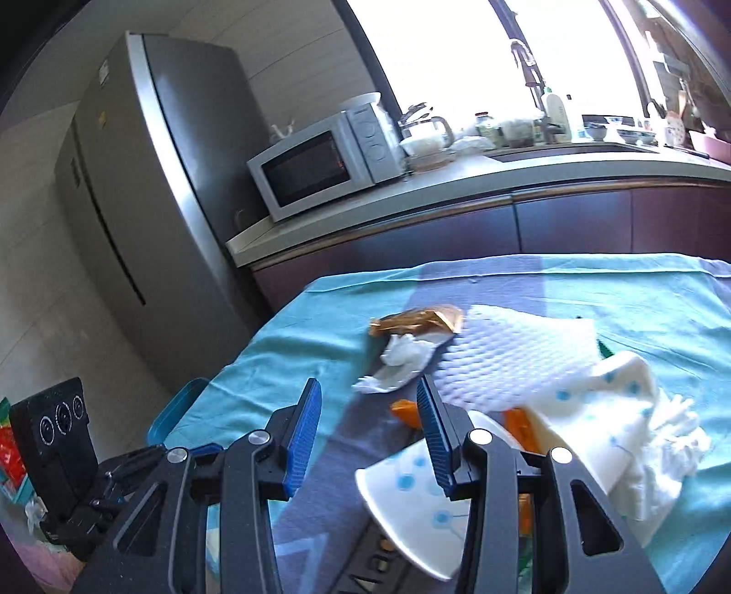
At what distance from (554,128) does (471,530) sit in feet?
3.907

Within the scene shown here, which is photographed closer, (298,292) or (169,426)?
(169,426)

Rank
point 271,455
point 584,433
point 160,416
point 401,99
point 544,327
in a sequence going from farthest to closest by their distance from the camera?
point 401,99 → point 160,416 → point 544,327 → point 584,433 → point 271,455

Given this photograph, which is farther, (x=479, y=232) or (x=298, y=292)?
(x=298, y=292)

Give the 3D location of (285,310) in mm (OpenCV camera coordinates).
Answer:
(-140, -10, 464)

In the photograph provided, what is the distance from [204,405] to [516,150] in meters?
1.142

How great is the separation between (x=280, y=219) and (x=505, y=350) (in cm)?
88.2

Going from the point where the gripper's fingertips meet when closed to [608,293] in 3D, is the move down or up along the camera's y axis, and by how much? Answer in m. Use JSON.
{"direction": "up", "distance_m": 0.062}

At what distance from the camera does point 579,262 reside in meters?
0.272

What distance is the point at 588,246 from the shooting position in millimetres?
507

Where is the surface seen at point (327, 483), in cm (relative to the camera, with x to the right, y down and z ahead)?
(-3.1, 12.8, 18.7)

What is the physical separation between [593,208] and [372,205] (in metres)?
0.530

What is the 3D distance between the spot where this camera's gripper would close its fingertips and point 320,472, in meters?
0.117

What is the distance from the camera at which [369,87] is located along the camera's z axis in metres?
0.853

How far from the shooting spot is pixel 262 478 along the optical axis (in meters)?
0.064

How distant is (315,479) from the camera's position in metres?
0.192

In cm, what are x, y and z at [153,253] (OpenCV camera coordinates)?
(-69.8, -20.6, 70.3)

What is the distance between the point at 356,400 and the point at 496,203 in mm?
515

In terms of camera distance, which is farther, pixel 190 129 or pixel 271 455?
pixel 190 129

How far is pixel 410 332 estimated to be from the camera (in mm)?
263

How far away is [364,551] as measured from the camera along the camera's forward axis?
0.132 metres

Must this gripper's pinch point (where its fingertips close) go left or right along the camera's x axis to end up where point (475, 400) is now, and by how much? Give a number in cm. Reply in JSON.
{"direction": "right", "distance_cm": 6.6}

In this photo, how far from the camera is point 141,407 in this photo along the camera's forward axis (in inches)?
43.21

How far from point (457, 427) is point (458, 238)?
582 millimetres

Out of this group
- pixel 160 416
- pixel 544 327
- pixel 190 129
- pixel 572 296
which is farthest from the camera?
pixel 190 129

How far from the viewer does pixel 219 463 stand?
2.72 inches

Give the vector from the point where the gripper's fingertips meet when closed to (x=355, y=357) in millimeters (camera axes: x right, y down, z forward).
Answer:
(-14, 8, 173)
